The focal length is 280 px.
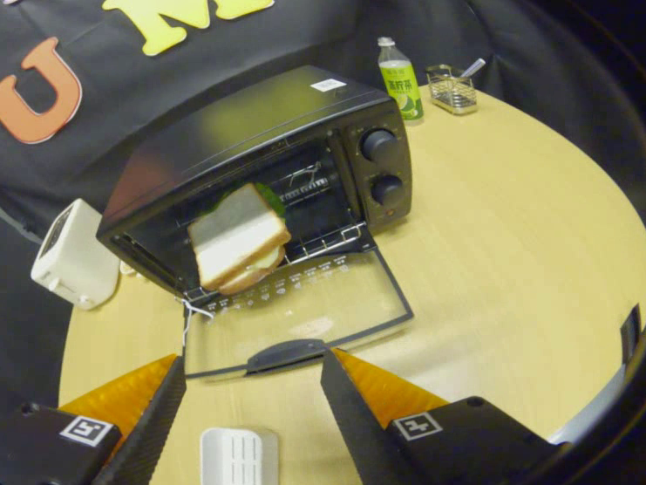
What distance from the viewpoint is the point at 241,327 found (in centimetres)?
30.9

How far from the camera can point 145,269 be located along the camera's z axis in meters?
0.28

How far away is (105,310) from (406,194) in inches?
21.74

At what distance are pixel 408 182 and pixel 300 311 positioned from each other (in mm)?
205

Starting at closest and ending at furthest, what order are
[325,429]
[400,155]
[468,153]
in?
[325,429], [400,155], [468,153]

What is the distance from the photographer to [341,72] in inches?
23.77

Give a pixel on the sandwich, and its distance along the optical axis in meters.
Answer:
(237,237), 0.279 meters

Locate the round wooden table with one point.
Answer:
[514, 218]

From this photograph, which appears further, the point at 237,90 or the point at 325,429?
the point at 237,90

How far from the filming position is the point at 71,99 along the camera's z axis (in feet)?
1.27

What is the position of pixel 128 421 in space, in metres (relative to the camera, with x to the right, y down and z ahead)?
(-0.062, 0.074, 0.060)

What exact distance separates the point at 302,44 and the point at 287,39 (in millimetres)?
39

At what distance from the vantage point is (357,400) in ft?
0.32

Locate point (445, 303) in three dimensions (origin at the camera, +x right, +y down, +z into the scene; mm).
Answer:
(131, 69, 264)

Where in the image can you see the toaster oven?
[261, 166]

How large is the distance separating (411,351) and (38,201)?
99.5 centimetres

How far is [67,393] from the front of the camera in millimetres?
276

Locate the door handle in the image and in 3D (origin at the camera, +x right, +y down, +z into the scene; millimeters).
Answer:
[287, 355], at (-29, 124, 248)

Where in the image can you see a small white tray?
[238,473]

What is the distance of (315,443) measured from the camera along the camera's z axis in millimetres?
196

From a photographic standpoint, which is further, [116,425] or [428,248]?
[428,248]

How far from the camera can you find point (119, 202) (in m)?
0.24
